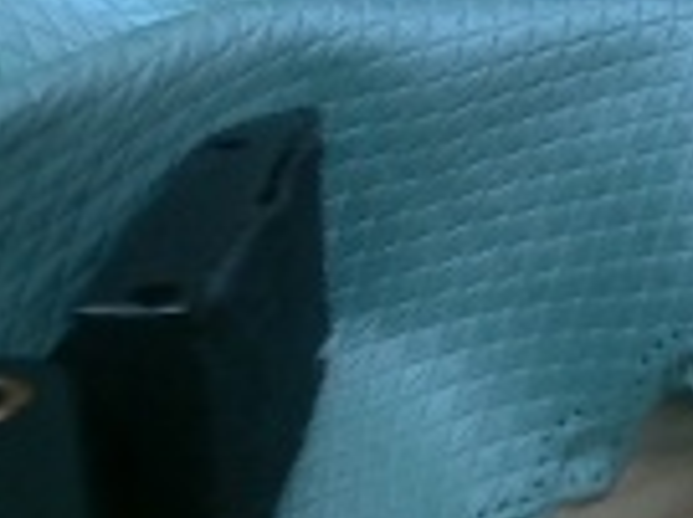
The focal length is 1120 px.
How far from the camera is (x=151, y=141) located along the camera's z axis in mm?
86

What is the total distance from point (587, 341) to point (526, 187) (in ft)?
0.047

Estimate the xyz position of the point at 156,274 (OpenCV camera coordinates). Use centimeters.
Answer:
(-1.1, 0.1, 7.1)

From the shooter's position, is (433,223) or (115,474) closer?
(115,474)

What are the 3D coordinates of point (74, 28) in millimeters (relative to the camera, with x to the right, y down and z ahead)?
(-24, -21, 102)

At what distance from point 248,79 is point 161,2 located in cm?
2.2

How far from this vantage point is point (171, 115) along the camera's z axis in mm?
86

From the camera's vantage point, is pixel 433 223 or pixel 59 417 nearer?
pixel 59 417

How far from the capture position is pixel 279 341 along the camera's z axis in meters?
0.081

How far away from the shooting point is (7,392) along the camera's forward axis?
6.9 centimetres

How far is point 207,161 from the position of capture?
0.278 feet

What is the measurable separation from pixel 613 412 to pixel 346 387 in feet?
0.075

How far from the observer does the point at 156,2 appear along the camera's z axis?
0.105m

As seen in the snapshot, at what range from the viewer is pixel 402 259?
0.310ft

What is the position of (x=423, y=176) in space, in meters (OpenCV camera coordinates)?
(0.007, -0.007, 0.091)

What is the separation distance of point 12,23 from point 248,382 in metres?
0.043

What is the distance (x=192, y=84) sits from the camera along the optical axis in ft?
0.281

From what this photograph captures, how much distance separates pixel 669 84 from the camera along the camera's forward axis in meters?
0.087

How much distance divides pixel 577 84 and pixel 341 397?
0.033 meters
